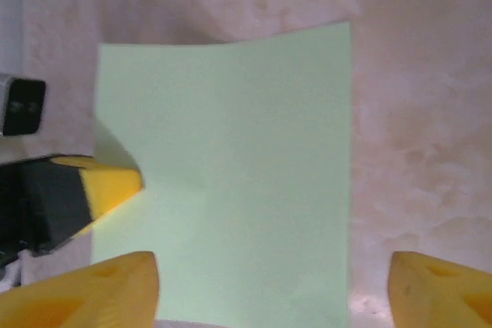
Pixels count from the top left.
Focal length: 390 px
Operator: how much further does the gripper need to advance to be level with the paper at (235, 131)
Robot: The forward offset of the paper from the gripper's fingertips along the gripper's axis is 17.4 centimetres.
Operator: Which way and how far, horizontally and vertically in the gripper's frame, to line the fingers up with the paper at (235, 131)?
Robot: In the gripper's frame, pointing the fingers straight at the paper at (235, 131) calls for a shift of 2.5 centimetres to the left and 5.1 centimetres down.
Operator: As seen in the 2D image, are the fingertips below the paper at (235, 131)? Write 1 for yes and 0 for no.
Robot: 1.
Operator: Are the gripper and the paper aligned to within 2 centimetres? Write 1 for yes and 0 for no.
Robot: 0
